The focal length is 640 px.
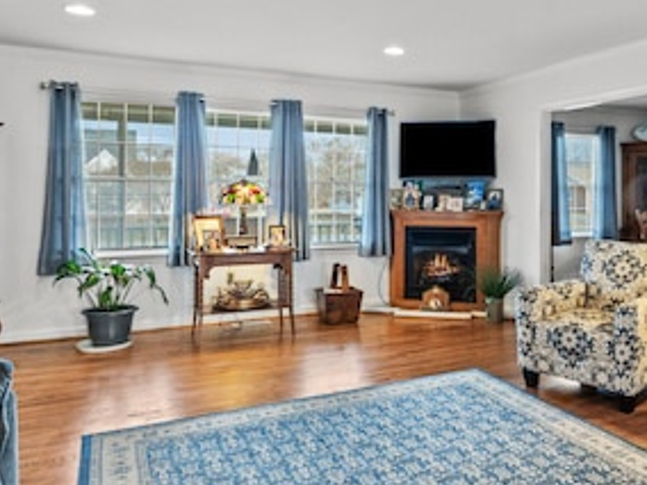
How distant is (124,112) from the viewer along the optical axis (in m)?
6.12

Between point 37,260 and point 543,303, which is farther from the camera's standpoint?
point 37,260

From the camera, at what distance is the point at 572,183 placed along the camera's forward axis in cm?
694

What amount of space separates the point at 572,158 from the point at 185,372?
4.67 metres

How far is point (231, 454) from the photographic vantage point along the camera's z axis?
332cm

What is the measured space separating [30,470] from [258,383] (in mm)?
1403

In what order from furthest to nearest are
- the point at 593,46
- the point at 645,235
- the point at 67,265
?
the point at 645,235, the point at 67,265, the point at 593,46

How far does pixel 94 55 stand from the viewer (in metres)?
5.87

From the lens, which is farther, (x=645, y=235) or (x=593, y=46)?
(x=645, y=235)

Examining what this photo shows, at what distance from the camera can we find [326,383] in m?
4.36

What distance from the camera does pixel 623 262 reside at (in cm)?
398

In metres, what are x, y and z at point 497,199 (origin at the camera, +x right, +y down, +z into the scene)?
(1.79, -0.44, 6.31)

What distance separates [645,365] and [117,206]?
4.65 m

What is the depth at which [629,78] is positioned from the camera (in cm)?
441

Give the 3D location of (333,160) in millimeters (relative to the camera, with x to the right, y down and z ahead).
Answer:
(157, -870, 6799)

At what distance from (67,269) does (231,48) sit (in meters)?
2.16

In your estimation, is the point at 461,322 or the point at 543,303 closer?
the point at 543,303

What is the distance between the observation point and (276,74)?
6318 mm

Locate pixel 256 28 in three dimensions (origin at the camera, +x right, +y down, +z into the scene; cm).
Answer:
(-43, -151, 460)

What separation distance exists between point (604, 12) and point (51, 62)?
14.7 feet

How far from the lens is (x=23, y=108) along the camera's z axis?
582cm

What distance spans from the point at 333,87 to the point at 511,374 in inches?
141

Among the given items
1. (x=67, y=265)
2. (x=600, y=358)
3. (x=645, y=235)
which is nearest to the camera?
(x=600, y=358)
